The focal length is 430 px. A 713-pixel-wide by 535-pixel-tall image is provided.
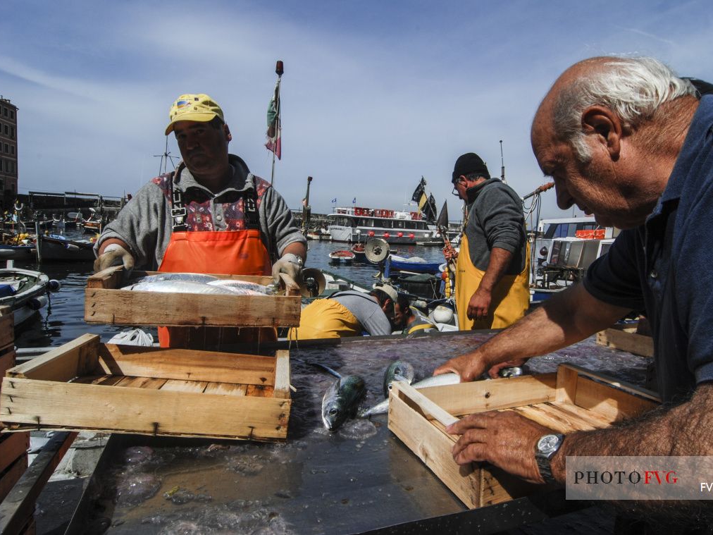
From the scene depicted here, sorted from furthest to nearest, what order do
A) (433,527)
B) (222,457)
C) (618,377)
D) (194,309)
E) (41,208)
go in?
(41,208), (618,377), (194,309), (222,457), (433,527)

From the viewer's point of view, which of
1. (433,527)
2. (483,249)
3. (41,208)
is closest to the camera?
(433,527)

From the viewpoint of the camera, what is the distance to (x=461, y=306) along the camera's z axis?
212 inches

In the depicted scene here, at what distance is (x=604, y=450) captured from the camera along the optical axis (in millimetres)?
1250

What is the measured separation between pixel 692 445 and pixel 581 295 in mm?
1458

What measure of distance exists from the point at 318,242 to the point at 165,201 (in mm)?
63375

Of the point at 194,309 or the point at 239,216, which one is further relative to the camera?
the point at 239,216

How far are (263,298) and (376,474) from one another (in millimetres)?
994

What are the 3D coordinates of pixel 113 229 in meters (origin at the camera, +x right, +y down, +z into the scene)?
(-1.75, -0.27, 3.14)

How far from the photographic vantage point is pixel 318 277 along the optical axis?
11.3 ft

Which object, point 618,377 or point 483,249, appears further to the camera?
point 483,249

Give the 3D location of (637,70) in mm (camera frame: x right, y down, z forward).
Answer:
(975, -683, 1457)

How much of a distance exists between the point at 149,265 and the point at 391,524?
2871 mm

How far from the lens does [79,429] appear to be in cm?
167

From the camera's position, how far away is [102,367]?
2.37 meters

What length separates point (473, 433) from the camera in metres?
1.52

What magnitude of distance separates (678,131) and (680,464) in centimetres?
107

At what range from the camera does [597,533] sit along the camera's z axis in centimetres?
221

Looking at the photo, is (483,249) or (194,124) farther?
(483,249)

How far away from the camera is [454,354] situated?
134 inches

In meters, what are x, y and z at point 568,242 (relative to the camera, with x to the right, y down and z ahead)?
(9.77, -1.17, 19.43)

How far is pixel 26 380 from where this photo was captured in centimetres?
162

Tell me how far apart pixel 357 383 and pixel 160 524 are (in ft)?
3.79
